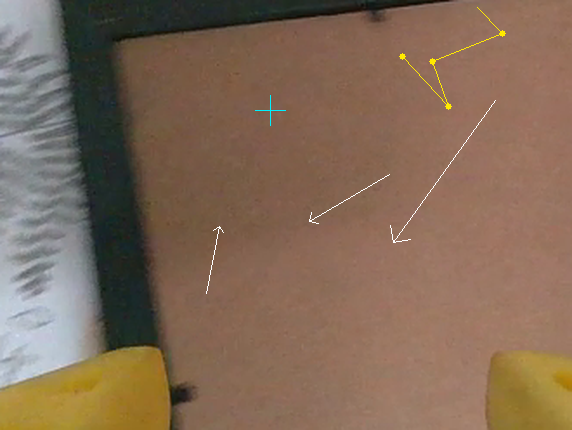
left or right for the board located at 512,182 right
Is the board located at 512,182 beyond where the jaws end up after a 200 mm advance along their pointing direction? no
